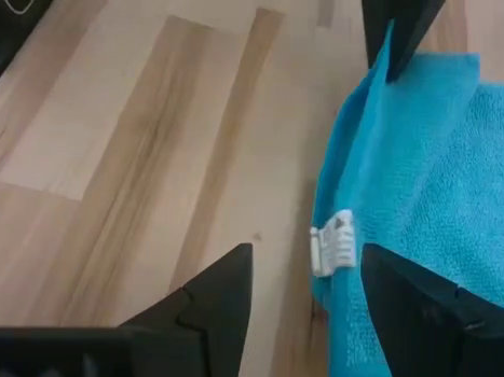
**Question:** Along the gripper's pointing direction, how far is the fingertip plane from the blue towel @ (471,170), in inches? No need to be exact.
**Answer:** About 3 in

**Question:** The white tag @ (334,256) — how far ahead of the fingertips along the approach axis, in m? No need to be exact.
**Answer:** About 0.02 m

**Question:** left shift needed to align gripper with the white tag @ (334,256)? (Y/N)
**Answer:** N

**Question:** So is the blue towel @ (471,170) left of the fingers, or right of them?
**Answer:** Right

